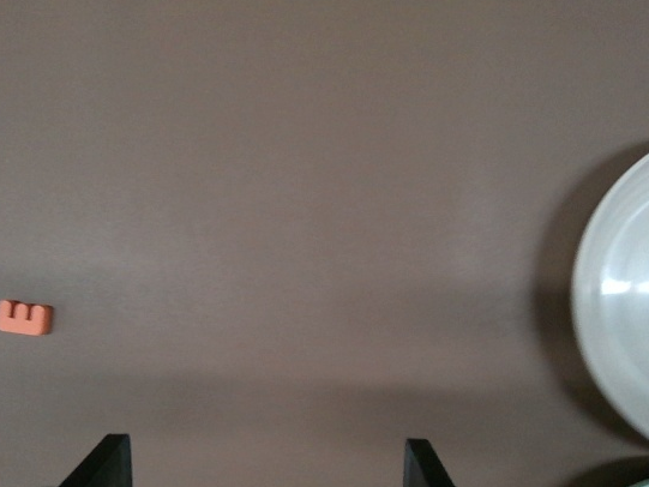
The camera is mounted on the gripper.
Relative to the end effector, the plate at (625, 266) falls on the right.
The plate at (625, 266) lies ahead of the gripper tips, along the gripper axis, by 12.4cm.
